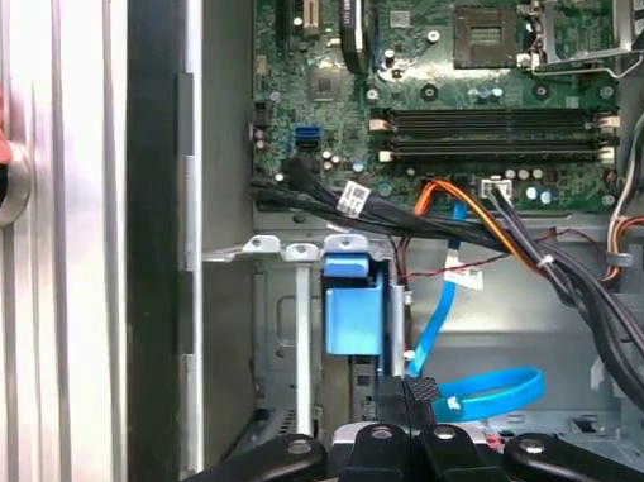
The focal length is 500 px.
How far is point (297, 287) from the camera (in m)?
0.202
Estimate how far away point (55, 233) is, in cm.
36.9
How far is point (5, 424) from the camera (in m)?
0.368
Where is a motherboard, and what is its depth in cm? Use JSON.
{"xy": [401, 52], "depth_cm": 34.1}
